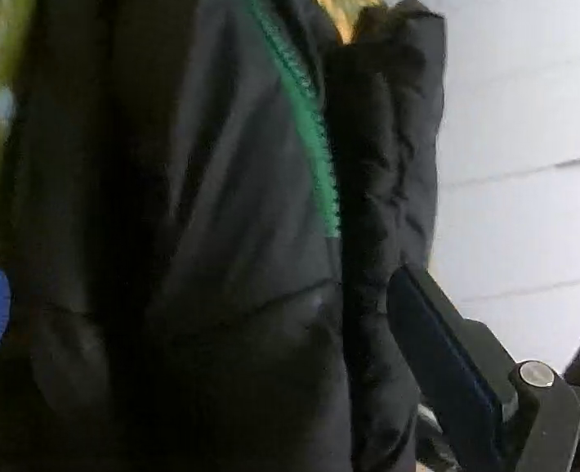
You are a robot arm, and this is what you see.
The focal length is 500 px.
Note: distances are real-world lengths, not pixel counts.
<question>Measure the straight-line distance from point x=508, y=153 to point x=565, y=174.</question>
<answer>0.7 feet</answer>
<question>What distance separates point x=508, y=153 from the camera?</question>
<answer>5.4 feet</answer>
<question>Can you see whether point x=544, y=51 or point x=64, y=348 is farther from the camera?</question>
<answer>Point x=544, y=51</answer>
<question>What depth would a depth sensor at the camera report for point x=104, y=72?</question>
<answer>0.4 feet</answer>
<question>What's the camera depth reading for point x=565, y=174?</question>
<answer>5.1 feet</answer>
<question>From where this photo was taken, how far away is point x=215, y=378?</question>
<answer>0.4 feet</answer>
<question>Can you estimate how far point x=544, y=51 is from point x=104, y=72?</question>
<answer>6.5 feet</answer>
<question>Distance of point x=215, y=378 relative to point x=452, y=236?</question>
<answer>5.3 feet</answer>
